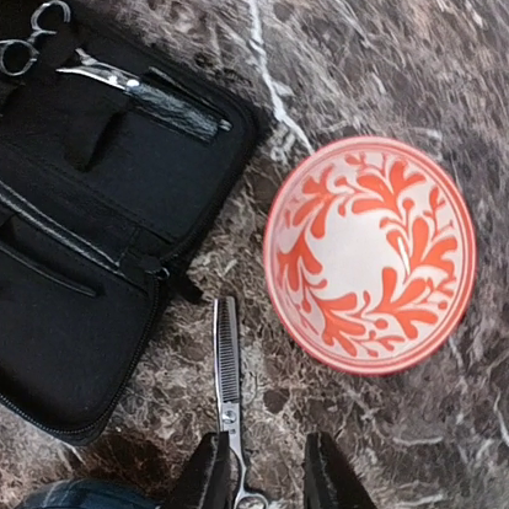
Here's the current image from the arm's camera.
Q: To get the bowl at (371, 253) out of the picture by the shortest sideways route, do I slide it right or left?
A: Right.
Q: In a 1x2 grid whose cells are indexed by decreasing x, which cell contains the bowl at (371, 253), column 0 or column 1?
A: Column 0.
